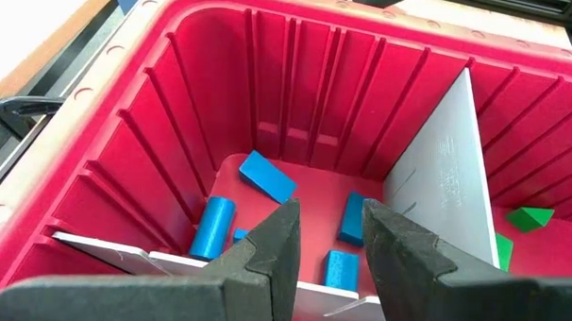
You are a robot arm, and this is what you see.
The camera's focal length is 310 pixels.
<question>In gripper-forward terms, how far away is the grey divider located at 436,184 from the tips?</question>
<answer>4.4 inches.</answer>
<question>Can you tell me how I should move the hand, sideways, vertically and forward or back, to get to the green block located at 529,218?</question>
<answer>Looks like 9.9 inches right, 5.1 inches down and 8.3 inches forward.</answer>
<question>What side-to-side motion aligns the claw with the blue block located at 260,173?</question>
<answer>Maybe 2.4 inches left.</answer>
<question>how far sideways is the grey divider located at 436,184 from the tool tip</question>
<answer>That's 3.5 inches right.</answer>
<question>How far forward, along the gripper's axis, is the blue block located at 260,173 from the tips of the jaws?</question>
<answer>Looks like 8.9 inches.</answer>
